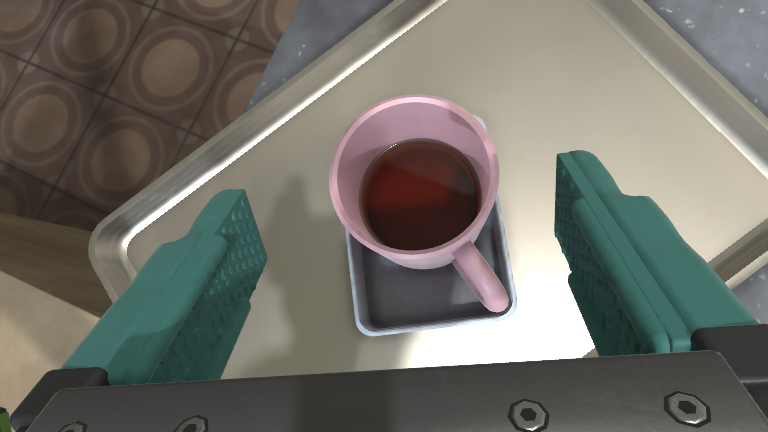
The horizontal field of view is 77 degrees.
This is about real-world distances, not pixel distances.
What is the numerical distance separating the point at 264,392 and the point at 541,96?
0.975 feet

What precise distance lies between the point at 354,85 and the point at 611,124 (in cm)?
17.2

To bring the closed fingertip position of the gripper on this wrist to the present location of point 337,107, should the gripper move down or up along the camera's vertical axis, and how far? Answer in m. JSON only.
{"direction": "up", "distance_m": 0.074}

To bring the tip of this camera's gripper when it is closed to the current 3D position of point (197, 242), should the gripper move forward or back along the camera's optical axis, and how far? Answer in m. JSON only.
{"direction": "back", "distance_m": 0.027}

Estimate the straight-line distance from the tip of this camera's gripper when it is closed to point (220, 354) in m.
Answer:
0.07

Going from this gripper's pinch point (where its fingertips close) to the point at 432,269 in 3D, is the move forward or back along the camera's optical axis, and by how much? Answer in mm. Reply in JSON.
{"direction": "forward", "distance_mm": 148}

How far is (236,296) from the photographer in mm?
137

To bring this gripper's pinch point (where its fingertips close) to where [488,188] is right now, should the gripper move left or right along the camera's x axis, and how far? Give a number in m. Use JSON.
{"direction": "right", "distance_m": 0.044}

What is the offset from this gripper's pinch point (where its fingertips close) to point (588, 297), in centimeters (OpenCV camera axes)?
(4.5, 2.2, -3.4)

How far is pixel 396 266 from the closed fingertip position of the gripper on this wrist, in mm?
155

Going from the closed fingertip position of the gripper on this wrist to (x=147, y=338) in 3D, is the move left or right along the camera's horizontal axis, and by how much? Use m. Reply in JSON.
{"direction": "left", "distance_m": 0.053}

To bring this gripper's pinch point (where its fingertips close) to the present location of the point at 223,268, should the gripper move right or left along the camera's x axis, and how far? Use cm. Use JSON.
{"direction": "left", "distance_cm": 4.9}

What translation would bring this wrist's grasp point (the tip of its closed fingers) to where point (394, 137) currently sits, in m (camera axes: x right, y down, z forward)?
(0.001, -0.042, 0.118)

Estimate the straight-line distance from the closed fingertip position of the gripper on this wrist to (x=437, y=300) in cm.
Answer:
15.6

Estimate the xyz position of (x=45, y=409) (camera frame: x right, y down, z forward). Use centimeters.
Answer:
(-4.9, 2.8, 7.0)

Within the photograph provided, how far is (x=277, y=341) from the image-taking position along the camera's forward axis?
0.31 meters

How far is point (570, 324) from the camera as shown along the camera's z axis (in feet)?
0.95

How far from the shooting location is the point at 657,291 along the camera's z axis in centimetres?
8.6

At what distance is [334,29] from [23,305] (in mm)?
350

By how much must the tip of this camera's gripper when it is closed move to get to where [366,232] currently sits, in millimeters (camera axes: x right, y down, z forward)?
(-15, 11, 105)
